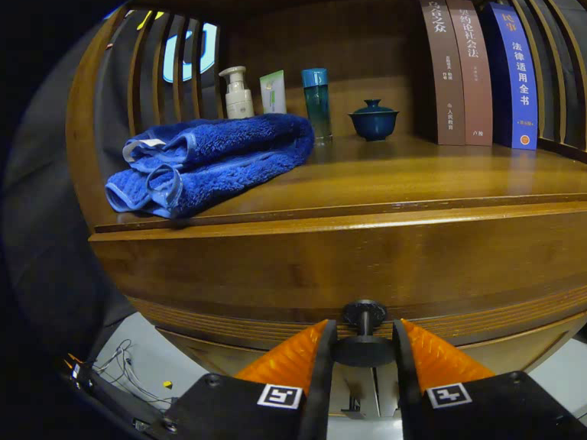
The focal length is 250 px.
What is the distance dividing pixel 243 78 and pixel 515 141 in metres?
0.42

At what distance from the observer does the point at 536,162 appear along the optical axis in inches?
5.59

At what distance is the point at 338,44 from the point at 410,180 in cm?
39.6

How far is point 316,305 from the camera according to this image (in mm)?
135

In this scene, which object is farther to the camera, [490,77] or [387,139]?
[387,139]

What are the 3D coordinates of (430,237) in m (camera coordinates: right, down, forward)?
(0.061, 0.009, 0.100)

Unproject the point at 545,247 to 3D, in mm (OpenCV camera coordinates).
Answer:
(131, 17, 81)

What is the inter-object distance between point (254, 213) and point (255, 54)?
18.03 inches

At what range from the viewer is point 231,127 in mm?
184

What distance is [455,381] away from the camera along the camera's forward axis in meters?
0.06

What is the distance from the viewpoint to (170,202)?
138 mm

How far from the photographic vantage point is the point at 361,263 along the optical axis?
0.379 feet

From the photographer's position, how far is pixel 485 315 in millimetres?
107

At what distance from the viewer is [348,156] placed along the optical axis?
246 mm

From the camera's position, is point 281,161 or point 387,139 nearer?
point 281,161

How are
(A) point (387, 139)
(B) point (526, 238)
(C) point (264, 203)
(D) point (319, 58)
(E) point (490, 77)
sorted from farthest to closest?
1. (D) point (319, 58)
2. (A) point (387, 139)
3. (E) point (490, 77)
4. (C) point (264, 203)
5. (B) point (526, 238)

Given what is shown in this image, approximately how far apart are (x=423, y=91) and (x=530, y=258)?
395 mm
